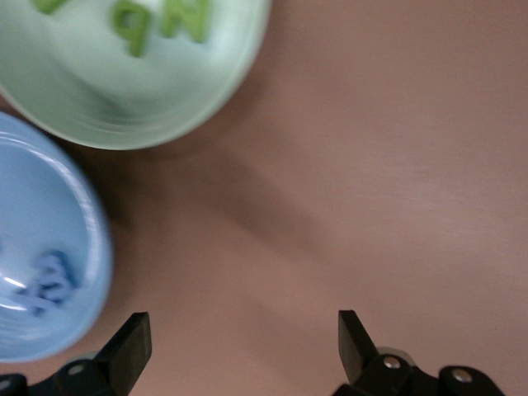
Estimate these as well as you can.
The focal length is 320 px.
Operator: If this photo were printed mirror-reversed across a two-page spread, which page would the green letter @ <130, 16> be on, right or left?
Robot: right
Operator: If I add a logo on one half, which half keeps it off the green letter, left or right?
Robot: right
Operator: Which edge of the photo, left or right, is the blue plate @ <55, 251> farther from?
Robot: right
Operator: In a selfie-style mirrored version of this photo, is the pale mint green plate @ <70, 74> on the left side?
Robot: no
